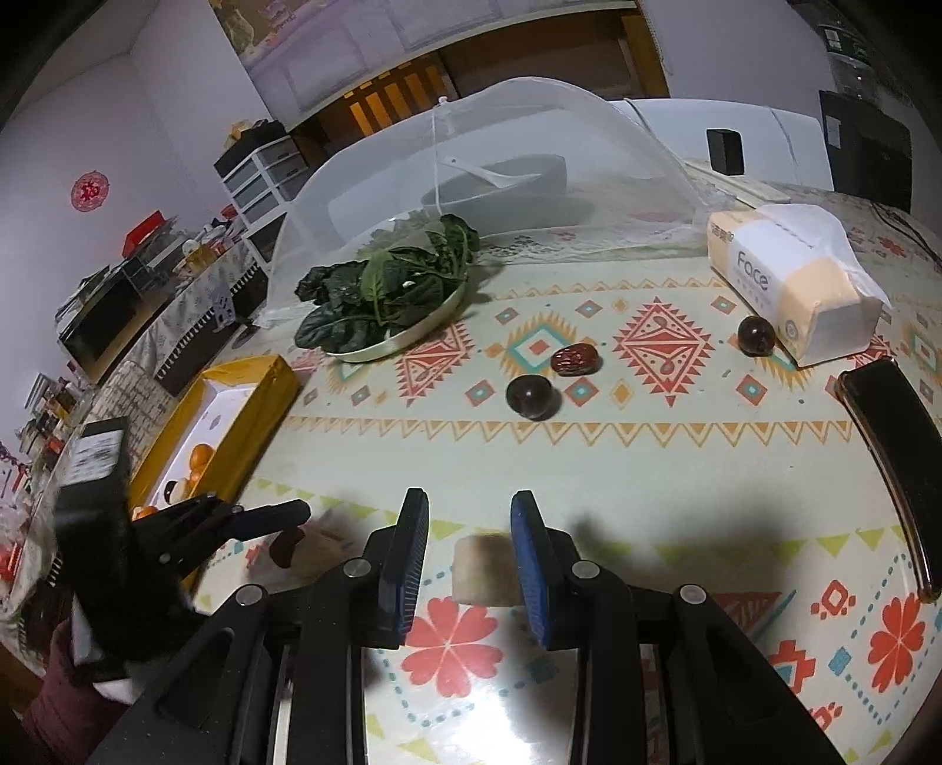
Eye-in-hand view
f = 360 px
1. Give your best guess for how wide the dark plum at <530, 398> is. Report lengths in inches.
The dark plum at <530, 398>: about 1.2 inches.
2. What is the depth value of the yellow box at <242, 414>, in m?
It's roughly 0.294 meters from the lens.
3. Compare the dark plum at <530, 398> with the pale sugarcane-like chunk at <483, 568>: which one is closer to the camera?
Going with the pale sugarcane-like chunk.
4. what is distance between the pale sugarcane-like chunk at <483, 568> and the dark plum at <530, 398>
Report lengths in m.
Somewhere around 0.113 meters.
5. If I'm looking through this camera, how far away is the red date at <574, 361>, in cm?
I'd estimate 22.5 centimeters.
